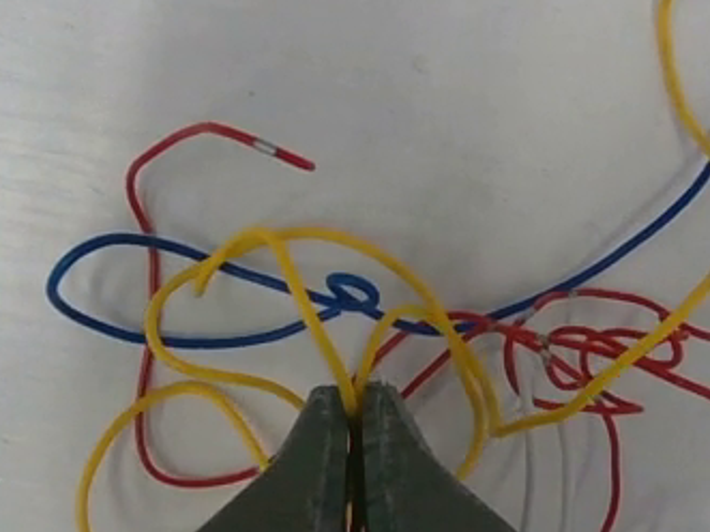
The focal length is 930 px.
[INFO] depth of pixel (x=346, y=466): 11cm.
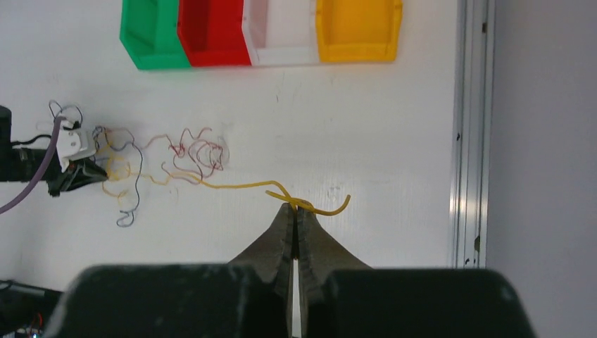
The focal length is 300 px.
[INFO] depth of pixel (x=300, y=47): 49cm.
